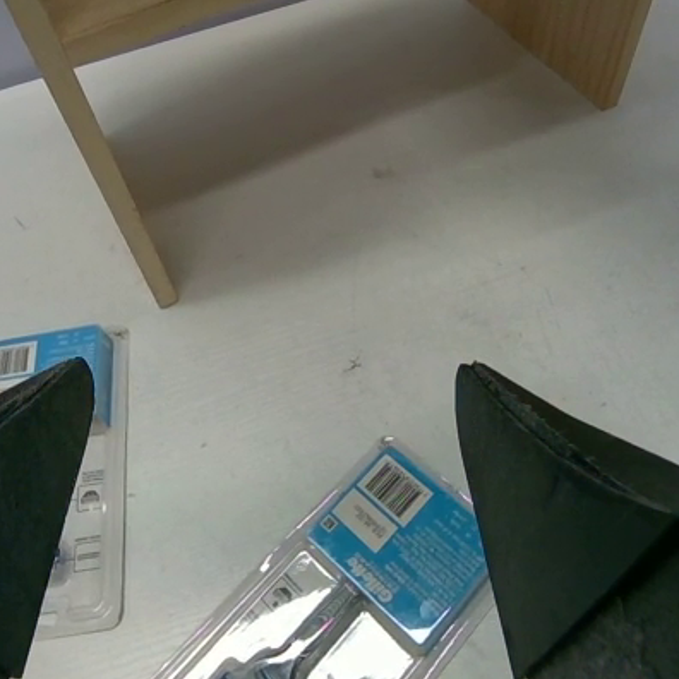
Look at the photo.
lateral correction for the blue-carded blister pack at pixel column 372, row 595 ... right
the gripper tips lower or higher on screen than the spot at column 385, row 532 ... higher
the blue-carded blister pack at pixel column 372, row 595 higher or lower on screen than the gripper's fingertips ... lower
